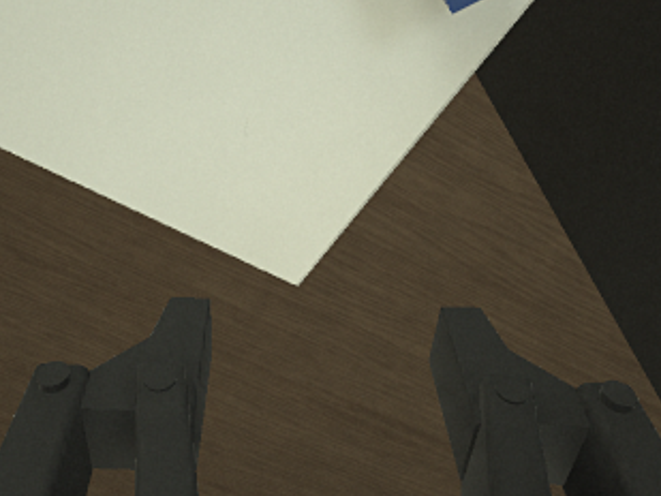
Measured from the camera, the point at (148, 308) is 1373 mm away.
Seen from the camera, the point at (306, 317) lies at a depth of 1402 mm.
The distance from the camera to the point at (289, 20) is 173 mm.
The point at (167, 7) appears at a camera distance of 169 mm.
